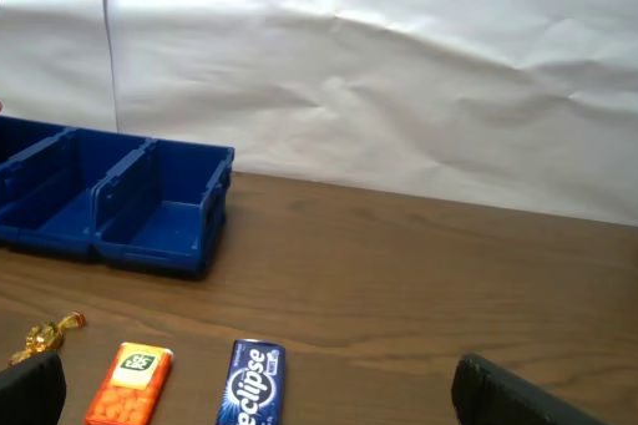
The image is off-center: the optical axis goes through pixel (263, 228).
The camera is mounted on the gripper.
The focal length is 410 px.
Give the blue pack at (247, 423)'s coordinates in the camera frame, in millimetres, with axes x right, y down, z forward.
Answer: (-9, 115, 240)
